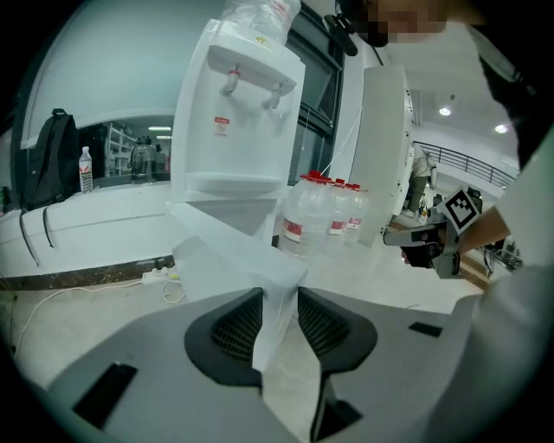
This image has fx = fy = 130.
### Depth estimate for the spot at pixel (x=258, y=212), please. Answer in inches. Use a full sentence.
Seen from the camera, the spot at pixel (x=258, y=212) lies at a depth of 15.9 inches.

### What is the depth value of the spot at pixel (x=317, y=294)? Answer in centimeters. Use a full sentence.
The spot at pixel (x=317, y=294) has a depth from the camera of 9.4 centimeters.

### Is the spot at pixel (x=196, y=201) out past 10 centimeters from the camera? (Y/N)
Y

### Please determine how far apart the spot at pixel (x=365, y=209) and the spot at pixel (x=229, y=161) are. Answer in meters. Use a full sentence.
The 3D distance between the spot at pixel (x=365, y=209) and the spot at pixel (x=229, y=161) comes to 1.109 meters.

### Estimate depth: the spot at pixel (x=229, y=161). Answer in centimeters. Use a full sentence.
Measured from the camera, the spot at pixel (x=229, y=161) is 28.2 centimeters away.

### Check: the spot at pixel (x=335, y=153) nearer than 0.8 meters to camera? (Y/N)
N

